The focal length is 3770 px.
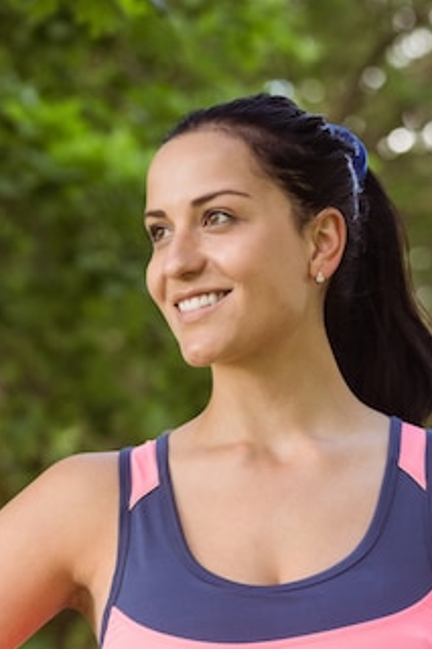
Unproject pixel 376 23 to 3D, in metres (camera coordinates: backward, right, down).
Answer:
(-27.13, 1.15, -2.16)

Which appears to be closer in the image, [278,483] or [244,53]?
[278,483]

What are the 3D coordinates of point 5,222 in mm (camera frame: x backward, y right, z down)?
(-19458, -1089, -529)

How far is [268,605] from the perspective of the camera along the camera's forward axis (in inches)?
170

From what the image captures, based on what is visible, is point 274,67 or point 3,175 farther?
point 274,67

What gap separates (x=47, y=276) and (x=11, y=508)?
1502 cm

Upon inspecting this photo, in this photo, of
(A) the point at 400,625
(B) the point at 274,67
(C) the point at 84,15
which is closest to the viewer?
(A) the point at 400,625

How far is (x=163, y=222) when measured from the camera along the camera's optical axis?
4.87m

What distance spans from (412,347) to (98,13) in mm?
3475

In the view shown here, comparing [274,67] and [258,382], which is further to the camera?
[274,67]

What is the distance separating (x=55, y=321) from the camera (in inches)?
821

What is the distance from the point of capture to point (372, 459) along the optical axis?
4.71 metres

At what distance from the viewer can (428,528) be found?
4.49m

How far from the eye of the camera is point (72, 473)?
4.75 meters

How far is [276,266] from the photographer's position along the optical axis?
15.9ft

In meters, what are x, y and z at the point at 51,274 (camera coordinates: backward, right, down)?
(-19.67, -0.86, -0.26)

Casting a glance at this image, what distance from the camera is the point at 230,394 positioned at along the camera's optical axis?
4.93 meters

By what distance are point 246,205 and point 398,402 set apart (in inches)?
30.7

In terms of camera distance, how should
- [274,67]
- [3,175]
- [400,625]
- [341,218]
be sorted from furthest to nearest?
[274,67]
[3,175]
[341,218]
[400,625]

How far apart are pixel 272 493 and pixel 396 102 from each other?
72.1ft

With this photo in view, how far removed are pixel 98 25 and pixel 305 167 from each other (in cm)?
397

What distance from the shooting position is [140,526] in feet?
15.1

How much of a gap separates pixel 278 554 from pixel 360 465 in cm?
26
